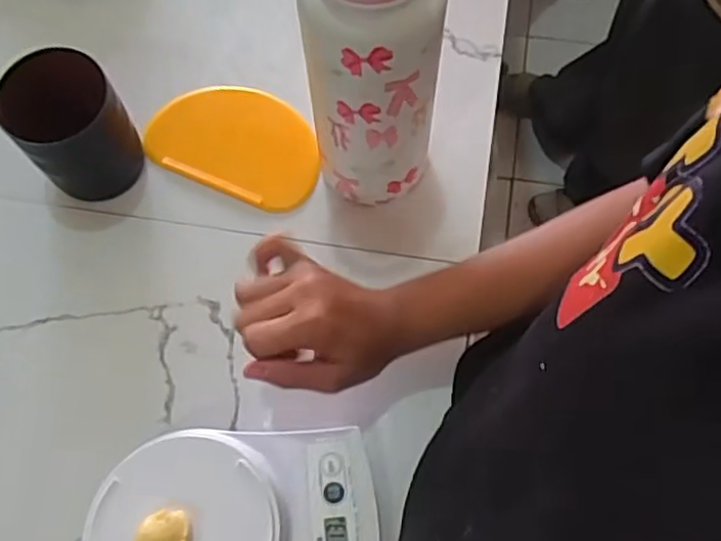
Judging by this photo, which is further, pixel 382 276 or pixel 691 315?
pixel 382 276

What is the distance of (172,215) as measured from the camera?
1.833ft

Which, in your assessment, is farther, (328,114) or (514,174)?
(514,174)

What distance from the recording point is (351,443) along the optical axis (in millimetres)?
464

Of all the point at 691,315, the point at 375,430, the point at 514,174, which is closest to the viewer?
the point at 691,315

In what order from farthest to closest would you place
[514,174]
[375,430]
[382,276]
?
1. [514,174]
2. [382,276]
3. [375,430]

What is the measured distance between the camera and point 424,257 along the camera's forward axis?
0.540 m

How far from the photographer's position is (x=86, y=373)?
19.91 inches

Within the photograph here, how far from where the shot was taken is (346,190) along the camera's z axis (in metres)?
0.541

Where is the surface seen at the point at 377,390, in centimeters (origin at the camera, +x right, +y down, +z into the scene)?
(1.3, 9.0, 49.5)

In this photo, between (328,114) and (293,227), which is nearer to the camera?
(328,114)

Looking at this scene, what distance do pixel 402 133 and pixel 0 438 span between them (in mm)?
368

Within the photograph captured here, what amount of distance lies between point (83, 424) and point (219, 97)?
0.984 feet

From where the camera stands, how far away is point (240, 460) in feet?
1.449

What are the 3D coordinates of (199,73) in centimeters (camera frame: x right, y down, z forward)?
(-14.3, -17.6, 61.3)

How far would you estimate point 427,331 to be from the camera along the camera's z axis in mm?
438

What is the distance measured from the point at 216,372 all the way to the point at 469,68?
0.354 metres

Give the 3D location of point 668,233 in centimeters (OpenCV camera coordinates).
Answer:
(9.0, -1.1, 19.5)

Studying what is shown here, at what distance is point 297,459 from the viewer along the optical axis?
0.459 m

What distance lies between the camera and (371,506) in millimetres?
449

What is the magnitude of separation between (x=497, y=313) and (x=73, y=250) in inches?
13.59

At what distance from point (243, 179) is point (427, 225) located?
6.22 inches

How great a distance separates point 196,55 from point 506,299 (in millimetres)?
368
